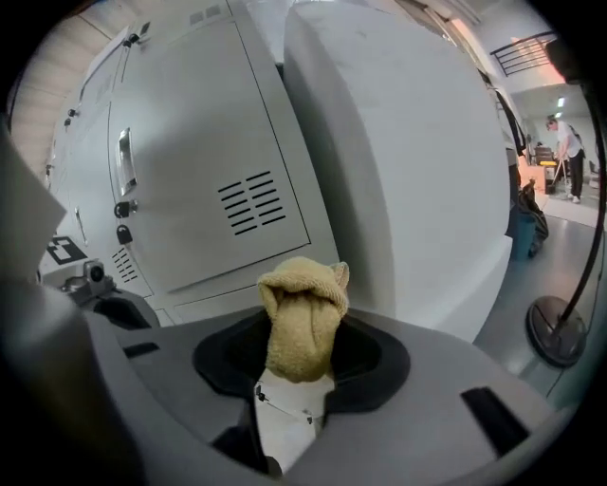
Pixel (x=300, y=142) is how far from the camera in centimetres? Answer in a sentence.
It's 15.2 centimeters away.
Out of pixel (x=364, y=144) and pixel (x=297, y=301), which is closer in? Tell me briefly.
Pixel (x=297, y=301), I think.
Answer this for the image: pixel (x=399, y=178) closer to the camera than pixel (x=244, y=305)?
Yes.
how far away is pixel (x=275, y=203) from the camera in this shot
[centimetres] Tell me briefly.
Looks like 16.7 centimeters.
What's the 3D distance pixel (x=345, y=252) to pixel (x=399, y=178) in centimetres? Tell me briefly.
12.6 centimeters
